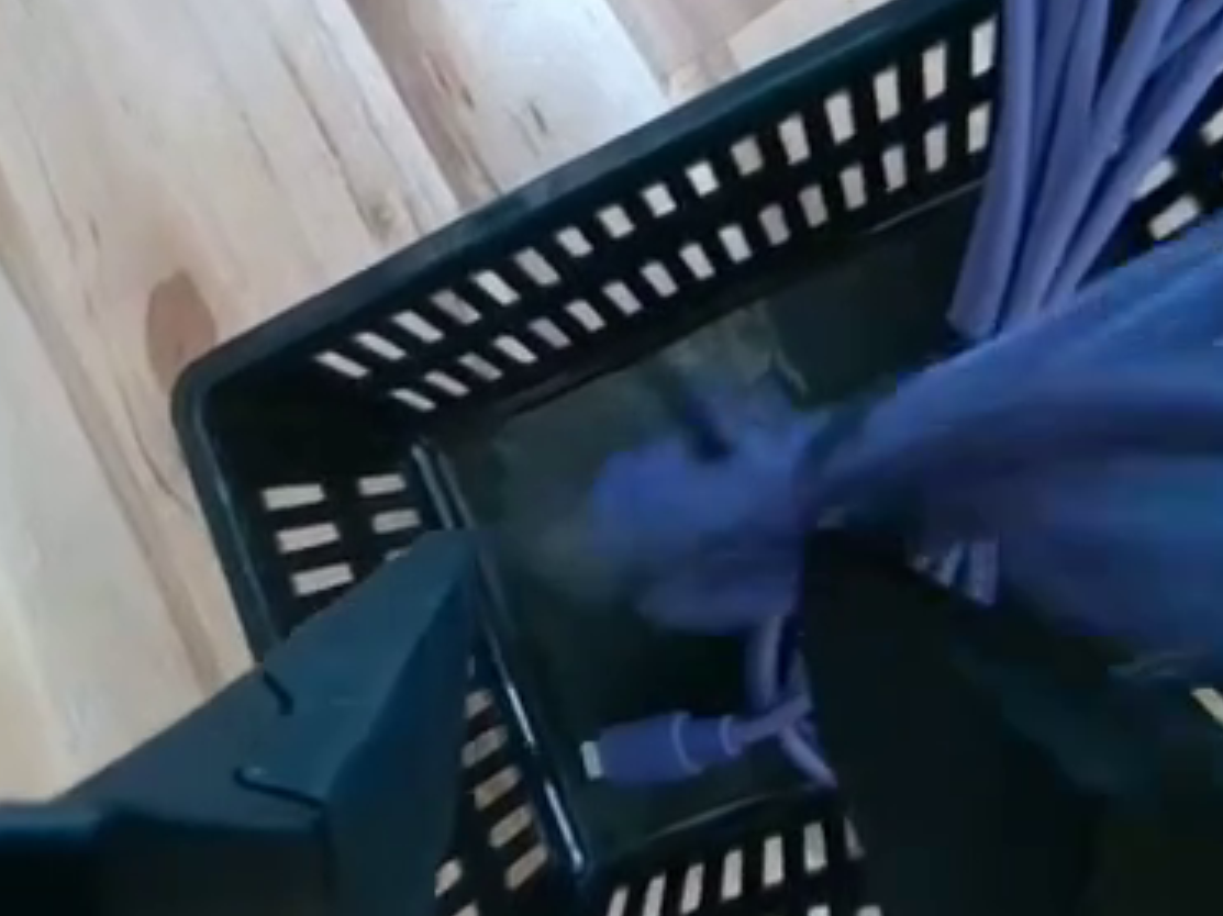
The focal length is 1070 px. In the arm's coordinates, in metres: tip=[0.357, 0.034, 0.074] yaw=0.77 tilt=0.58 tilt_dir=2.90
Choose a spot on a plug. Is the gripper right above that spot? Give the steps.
Plug: at (654, 749)
Spot straight below the gripper: (767, 549)
Offset right in the image ≈ -0.016 m
Offset up in the image ≈ -0.032 m
Image right, in the arm's axes = (cos(yaw), sin(yaw)) = (cos(0.77), sin(0.77)) = (0.718, 0.696)
Image up, in the arm's axes = (-sin(yaw), cos(yaw)) = (-0.696, 0.718)
Move = offset right · image right + offset up · image up = -0.016 · (0.718, 0.696) + (-0.032) · (-0.696, 0.718) = (0.011, -0.034) m
New position = tip + move = (0.357, 0.034) + (0.011, -0.034) = (0.368, 0.000) m
Distance to move = √(0.011² + (-0.034)²) = 0.036 m
Lined up (within 0.02 m)? 0.036 ≥ 0.02, so no
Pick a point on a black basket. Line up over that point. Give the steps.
Black basket: at (420, 406)
Spot straight below the gripper: (767, 549)
Offset right in the image ≈ -0.057 m
Offset up in the image ≈ 0.025 m
Image right, in the arm's axes = (cos(yaw), sin(yaw)) = (cos(0.77), sin(0.77)) = (0.718, 0.696)
Image up, in the arm's axes = (-sin(yaw), cos(yaw)) = (-0.696, 0.718)
Move = offset right · image right + offset up · image up = -0.057 · (0.718, 0.696) + 0.025 · (-0.696, 0.718) = (-0.058, -0.022) m
New position = tip + move = (0.357, 0.034) + (-0.058, -0.022) = (0.299, 0.012) m
Distance to move = √((-0.058)² + (-0.022)²) = 0.062 m
Lined up before moving (within 0.02 m)? 0.062 ≥ 0.02, so no
